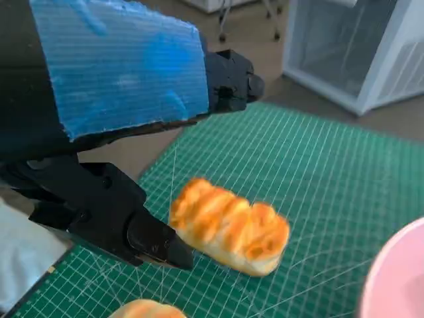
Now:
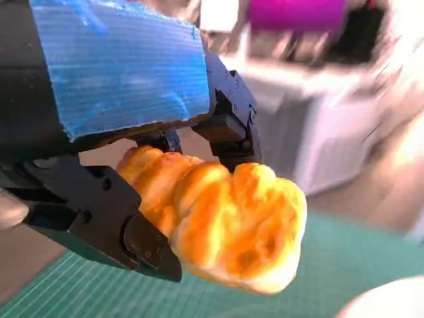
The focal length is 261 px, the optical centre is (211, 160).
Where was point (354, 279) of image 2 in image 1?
[420, 199]
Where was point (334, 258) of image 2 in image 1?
[401, 178]
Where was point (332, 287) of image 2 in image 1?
[394, 205]
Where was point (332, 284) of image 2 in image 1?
[395, 202]
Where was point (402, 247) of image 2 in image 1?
out of view
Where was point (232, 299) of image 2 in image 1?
[296, 209]
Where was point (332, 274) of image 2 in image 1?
[396, 193]
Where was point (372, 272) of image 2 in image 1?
out of view
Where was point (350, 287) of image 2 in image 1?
[414, 205]
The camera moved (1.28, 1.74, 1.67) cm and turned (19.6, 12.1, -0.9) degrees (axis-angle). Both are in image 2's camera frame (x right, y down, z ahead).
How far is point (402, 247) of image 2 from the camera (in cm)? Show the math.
In image 1: out of view, so can't triangulate
Depth ≈ 32.3 cm
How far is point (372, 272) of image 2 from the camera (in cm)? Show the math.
In image 1: out of view, so can't triangulate
Depth ≈ 28.3 cm
